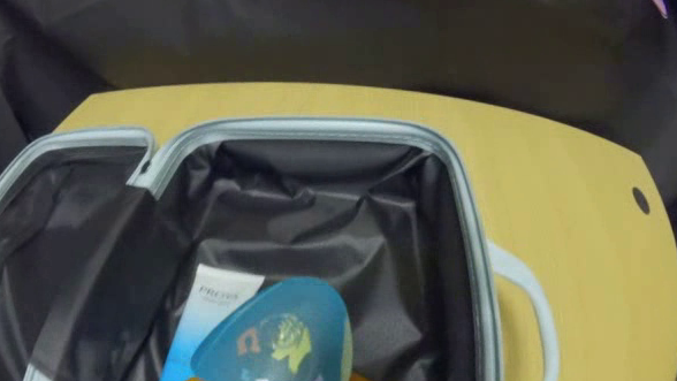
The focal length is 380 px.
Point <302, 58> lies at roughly 48.1 centimeters from the camera.
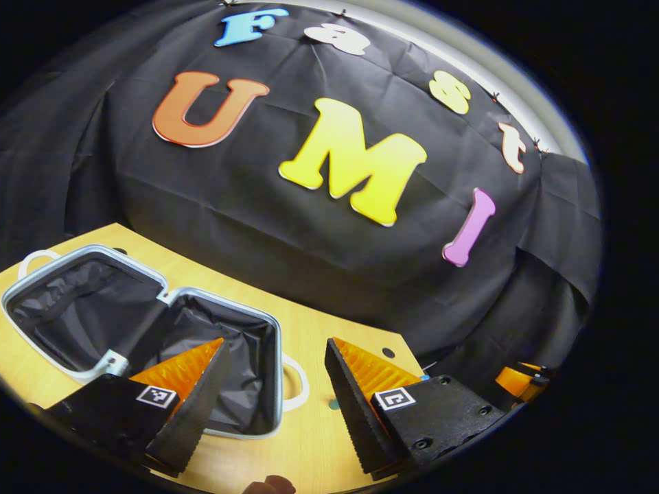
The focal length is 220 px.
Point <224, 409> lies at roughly 20.5 centimeters from the camera.
